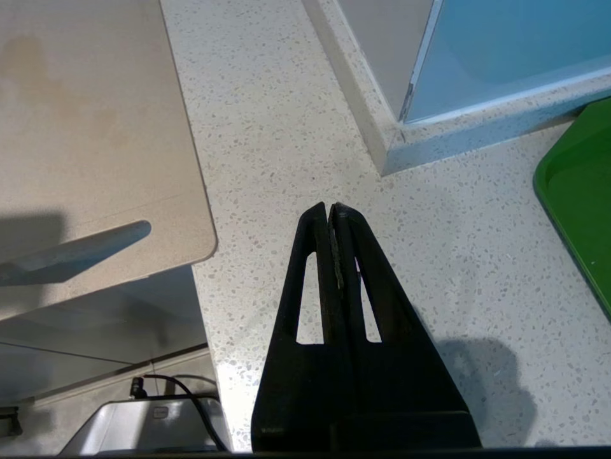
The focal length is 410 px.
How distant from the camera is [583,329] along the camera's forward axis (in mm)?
289

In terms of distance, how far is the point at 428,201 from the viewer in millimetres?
327

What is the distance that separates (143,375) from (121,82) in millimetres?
896

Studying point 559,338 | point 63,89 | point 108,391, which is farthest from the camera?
point 108,391

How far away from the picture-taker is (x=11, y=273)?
0.32 metres

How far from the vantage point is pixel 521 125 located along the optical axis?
0.33 m

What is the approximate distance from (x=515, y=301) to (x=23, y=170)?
414 millimetres

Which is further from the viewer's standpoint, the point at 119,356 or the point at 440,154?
the point at 119,356

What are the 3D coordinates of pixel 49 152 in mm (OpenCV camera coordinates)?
(-226, -68, 351)

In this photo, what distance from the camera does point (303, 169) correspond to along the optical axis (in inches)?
13.45

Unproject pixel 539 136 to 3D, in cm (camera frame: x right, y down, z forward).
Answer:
(19.4, -7.7, 34.4)

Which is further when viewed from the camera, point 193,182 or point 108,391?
point 108,391

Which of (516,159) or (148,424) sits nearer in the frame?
(516,159)

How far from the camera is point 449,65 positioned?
259 millimetres

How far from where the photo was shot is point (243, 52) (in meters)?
0.38

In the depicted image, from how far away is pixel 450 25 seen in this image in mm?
227

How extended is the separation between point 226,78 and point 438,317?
0.27 m

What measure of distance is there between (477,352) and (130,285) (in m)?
0.27

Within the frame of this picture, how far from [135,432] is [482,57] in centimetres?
101.8

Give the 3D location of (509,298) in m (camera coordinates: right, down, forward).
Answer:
(0.147, 0.050, 0.298)

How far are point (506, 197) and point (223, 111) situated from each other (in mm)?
248

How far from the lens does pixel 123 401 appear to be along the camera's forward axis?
0.95 meters

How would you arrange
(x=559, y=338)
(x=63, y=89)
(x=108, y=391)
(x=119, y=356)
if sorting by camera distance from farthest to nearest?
(x=108, y=391), (x=119, y=356), (x=63, y=89), (x=559, y=338)
